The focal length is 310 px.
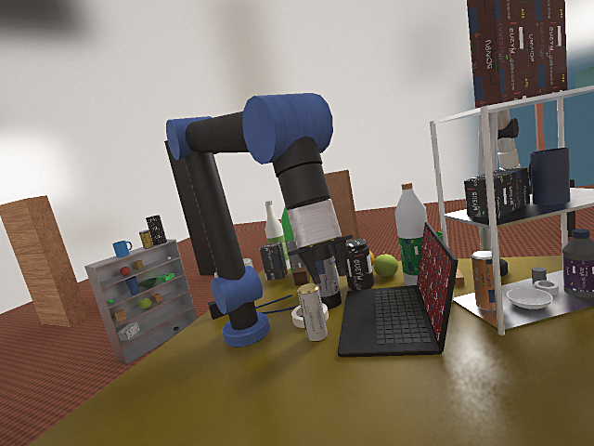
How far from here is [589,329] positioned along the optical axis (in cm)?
61.8

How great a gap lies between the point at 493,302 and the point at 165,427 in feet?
2.44

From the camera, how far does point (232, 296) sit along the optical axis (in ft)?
2.56

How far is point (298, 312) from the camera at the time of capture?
89.6 cm

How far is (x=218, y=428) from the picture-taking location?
0.56 m

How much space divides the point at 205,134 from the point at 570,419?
2.535ft

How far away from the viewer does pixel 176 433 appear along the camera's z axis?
564 mm

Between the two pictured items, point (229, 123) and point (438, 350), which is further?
point (438, 350)

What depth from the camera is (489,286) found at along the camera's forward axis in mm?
717

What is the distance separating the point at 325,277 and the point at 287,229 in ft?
1.06

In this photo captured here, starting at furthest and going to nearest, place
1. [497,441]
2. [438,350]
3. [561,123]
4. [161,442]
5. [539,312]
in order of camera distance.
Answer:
1. [561,123]
2. [539,312]
3. [438,350]
4. [161,442]
5. [497,441]

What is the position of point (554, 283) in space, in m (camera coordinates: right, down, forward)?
(0.629, 0.148, 0.758)

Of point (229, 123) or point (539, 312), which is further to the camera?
point (539, 312)

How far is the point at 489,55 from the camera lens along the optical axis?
586 millimetres

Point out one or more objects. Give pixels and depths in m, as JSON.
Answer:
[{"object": "jar", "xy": [358, 265], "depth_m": 0.966}, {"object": "can", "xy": [484, 280], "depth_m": 0.719}]

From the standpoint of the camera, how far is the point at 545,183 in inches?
26.56

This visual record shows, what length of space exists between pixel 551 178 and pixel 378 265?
20.27 inches

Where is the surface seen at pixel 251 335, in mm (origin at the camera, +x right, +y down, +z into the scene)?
(-116, 290, 799)
